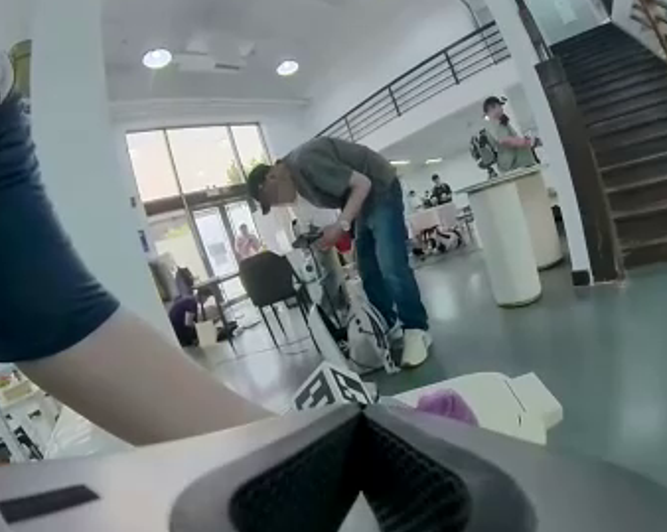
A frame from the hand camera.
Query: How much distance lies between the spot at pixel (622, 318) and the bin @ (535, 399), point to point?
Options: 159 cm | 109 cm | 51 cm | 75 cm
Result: 109 cm
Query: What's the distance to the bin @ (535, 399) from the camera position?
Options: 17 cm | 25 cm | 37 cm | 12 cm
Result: 37 cm
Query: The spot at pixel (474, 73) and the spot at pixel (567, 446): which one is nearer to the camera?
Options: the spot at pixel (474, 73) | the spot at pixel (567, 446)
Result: the spot at pixel (567, 446)
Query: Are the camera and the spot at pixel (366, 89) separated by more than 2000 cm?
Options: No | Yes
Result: No
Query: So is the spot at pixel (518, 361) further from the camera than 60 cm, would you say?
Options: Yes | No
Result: Yes
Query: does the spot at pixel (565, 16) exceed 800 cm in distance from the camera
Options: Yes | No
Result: No
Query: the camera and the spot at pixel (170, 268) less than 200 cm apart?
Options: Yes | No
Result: No
